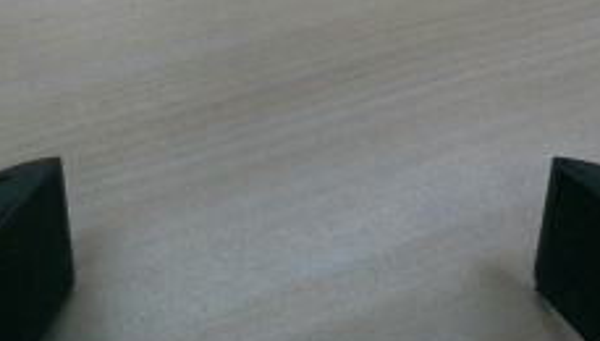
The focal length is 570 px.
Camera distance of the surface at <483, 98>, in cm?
12.8 centimetres
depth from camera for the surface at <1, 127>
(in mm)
113 millimetres
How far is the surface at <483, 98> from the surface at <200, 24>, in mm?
66 millimetres
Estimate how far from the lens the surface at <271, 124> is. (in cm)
12.0 centimetres
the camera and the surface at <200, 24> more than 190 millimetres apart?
nope
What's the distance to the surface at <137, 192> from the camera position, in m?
0.109 metres
